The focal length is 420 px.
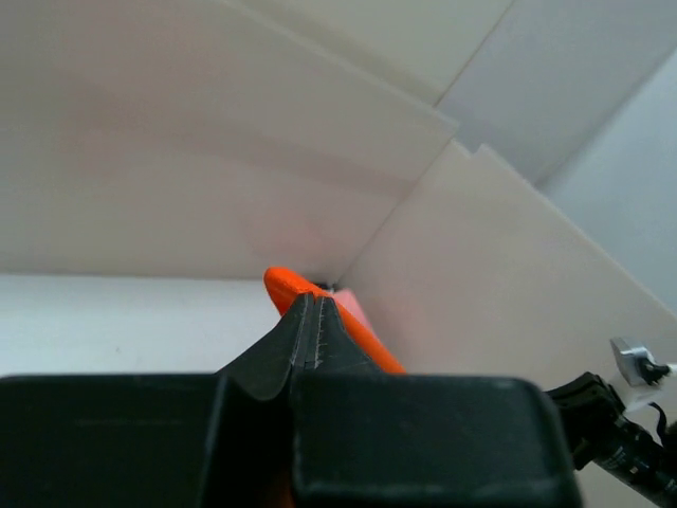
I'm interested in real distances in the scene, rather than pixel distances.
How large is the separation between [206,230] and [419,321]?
0.539 meters

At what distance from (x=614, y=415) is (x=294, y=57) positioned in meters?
0.649

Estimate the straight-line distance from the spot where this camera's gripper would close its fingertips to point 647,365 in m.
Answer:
0.449

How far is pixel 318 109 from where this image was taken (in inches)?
29.92

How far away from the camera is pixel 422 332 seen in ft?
3.290

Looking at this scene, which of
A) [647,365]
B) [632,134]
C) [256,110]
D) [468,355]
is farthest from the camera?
[632,134]

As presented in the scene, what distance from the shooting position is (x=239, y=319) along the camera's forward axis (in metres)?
0.914

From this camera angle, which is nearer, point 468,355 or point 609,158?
point 468,355

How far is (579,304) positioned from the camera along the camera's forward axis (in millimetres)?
745

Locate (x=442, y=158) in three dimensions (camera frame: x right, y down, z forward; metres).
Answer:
(0.267, -0.237, 0.987)

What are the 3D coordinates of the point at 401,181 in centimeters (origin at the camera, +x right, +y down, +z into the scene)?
(17.4, -18.8, 102.0)

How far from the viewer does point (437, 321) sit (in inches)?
38.27

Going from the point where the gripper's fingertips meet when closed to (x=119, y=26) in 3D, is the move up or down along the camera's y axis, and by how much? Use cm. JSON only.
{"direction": "up", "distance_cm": 31.7}

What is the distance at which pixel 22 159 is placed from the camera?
58.8 cm

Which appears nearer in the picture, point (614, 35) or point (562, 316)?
point (562, 316)

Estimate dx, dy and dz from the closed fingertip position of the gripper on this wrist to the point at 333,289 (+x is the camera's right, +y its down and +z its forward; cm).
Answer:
(1.5, 7.5, 107.2)

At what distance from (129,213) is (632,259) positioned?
1.377 meters

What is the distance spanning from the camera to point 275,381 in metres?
0.074

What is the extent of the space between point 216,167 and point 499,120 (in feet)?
2.479

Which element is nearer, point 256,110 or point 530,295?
point 256,110

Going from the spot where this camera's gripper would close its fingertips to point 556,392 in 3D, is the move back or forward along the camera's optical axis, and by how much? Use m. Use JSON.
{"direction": "forward", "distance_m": 0.329}

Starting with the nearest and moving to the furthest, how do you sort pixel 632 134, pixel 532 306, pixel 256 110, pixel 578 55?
1. pixel 256 110
2. pixel 532 306
3. pixel 578 55
4. pixel 632 134

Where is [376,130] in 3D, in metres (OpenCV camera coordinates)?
(0.095, -0.264, 0.861)

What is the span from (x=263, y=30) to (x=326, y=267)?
654 millimetres

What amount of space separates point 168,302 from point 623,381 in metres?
0.759

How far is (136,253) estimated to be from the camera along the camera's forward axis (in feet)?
2.632

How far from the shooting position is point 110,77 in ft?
1.865
